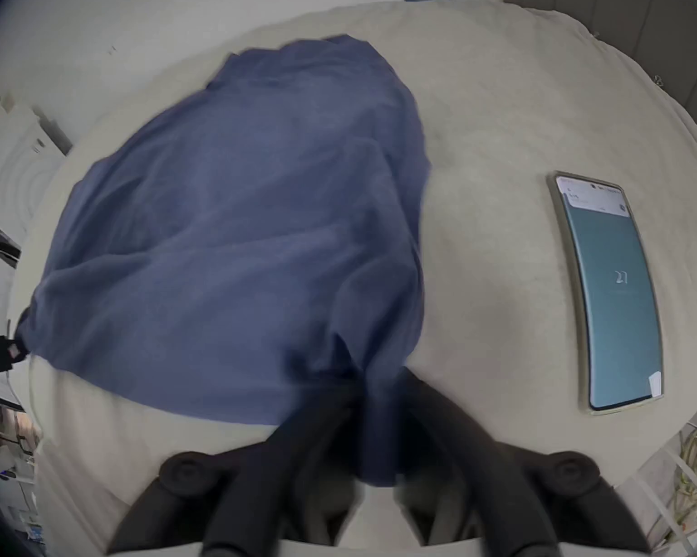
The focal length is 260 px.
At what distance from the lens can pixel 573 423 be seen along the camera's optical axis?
9.0cm

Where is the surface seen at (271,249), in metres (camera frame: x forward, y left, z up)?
(0.150, 0.046, 0.017)

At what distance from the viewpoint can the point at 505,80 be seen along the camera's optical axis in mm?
183

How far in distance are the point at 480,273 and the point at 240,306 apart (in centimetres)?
13.9

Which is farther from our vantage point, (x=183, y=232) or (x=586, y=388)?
(x=183, y=232)

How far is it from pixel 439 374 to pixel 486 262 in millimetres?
67

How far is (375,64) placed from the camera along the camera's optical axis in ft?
0.681

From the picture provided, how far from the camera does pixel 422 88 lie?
192mm

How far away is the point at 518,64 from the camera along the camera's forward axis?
0.194 metres

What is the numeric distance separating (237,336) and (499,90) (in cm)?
30.6

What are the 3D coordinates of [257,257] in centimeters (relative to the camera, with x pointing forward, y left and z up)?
(15.0, 5.5, 1.2)

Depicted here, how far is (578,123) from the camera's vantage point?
149 millimetres

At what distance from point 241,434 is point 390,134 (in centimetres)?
21.6

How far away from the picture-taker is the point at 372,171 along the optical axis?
15.3 cm

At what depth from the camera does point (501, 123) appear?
162 mm

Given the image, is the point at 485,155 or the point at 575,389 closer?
the point at 575,389

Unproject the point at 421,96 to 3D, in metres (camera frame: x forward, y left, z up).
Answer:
(0.187, -0.062, 0.165)

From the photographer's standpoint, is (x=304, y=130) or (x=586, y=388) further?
(x=304, y=130)

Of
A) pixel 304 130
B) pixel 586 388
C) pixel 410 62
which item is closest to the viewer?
pixel 586 388

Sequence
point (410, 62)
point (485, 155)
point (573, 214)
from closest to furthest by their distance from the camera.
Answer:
point (573, 214) < point (485, 155) < point (410, 62)

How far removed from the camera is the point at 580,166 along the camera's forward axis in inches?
5.35

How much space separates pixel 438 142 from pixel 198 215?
18.8 centimetres

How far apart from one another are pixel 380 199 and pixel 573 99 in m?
0.273
